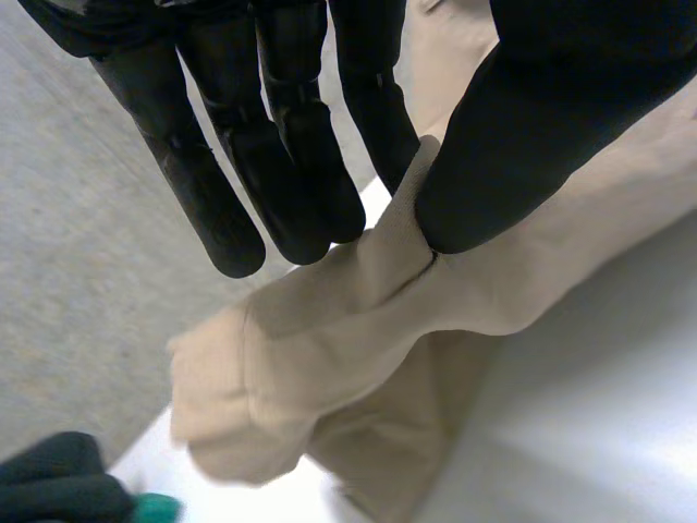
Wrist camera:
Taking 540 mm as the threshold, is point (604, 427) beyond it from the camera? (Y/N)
N
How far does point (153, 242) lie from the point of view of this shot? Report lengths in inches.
25.2
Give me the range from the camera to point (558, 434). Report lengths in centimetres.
26.3
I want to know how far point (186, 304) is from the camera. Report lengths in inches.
26.1
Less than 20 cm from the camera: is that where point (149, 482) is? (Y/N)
N
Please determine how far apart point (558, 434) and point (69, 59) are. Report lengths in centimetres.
72.6
